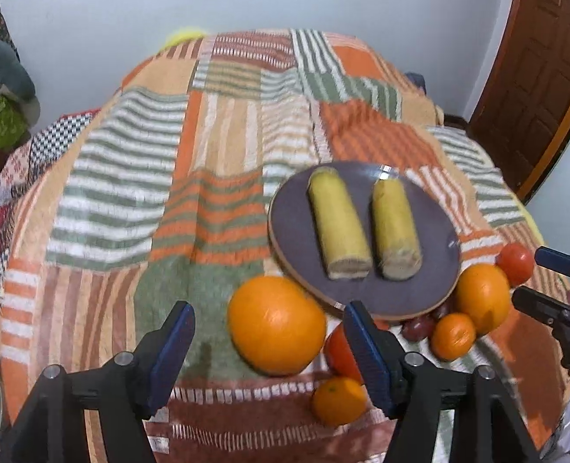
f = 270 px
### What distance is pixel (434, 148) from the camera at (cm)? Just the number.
35.2

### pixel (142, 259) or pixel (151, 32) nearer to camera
pixel (142, 259)

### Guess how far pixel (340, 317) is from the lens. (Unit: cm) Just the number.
19.5

